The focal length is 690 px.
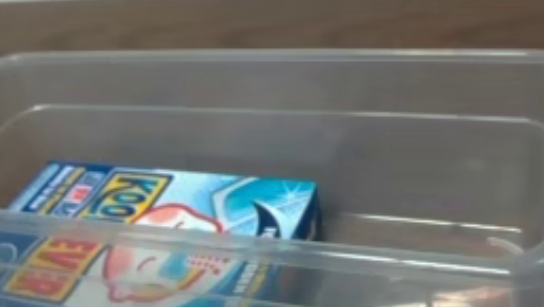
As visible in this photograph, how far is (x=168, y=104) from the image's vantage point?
0.38 meters

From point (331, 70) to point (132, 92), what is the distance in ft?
0.39

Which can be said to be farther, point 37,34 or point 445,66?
point 37,34

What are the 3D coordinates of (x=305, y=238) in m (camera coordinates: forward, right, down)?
(0.342, 0.017, 0.041)

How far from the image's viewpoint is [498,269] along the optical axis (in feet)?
0.65

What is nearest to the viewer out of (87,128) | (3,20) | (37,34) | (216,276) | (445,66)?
(216,276)

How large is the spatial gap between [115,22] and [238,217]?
0.41 meters

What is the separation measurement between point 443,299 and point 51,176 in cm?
25.8

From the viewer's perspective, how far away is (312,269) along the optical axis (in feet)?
0.79

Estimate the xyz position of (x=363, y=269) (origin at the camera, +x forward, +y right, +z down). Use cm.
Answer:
(21.6, 2.9, 3.6)

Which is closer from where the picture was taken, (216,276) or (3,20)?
(216,276)

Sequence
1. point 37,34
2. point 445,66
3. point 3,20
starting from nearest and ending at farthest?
point 445,66, point 37,34, point 3,20

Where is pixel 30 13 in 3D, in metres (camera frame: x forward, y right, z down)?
(0.759, -0.263, -0.154)

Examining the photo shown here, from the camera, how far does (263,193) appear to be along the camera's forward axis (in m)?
0.35

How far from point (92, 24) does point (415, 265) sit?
0.56m

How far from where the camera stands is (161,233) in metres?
0.26

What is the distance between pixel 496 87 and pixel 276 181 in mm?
122

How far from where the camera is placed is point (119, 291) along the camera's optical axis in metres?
0.29

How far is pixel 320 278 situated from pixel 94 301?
11.4 cm

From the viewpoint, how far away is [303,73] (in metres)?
0.34

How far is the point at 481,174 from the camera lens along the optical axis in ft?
1.08

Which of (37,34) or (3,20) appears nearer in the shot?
(37,34)

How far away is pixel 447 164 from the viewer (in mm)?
335
